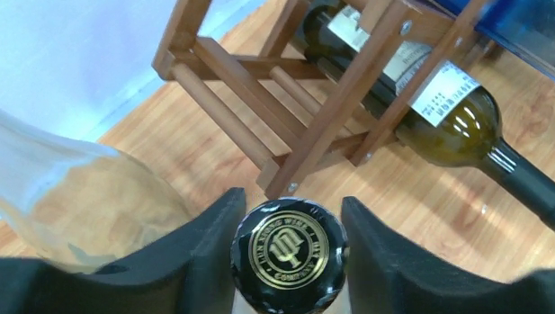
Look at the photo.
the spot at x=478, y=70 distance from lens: 42.4cm
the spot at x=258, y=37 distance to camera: 47.3cm
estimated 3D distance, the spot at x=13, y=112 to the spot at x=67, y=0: 12.0cm
